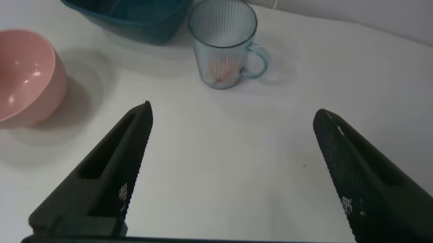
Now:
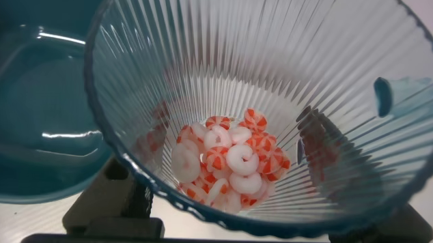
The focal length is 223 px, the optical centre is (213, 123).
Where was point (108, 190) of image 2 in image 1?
on the gripper
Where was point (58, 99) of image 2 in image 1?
[143, 14]
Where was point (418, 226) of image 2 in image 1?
on the gripper
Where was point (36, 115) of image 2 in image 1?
[132, 20]
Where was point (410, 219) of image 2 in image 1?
on the gripper
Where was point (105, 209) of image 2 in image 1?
on the gripper
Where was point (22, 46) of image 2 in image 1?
out of view
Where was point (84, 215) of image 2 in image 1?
on the gripper
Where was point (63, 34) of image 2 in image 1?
out of view
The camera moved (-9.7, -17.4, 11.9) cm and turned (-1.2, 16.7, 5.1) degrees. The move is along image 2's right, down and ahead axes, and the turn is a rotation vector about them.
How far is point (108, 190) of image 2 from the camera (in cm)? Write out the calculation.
Same point in image 1: it moves with the camera, so can't triangulate
Depth: about 7.5 cm
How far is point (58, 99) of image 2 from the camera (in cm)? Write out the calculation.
Same point in image 1: (143, 14)
Lens distortion: small
Without the rotation = (143, 14) rotated by (1.2, -16.7, -5.1) degrees = (48, 1)
Shift in y = 1 - 99 = -98 px
Pixels from centre = 1 - 123 = -122 px
Depth = (focal length * move down - pixels from centre * move ahead) / shift = (223 * (-17.4) - (-122) * 11.9) / (-98) = (-3880.2 - (-1451.8)) / (-98) = -2428.4 / (-98) = 24.8 cm
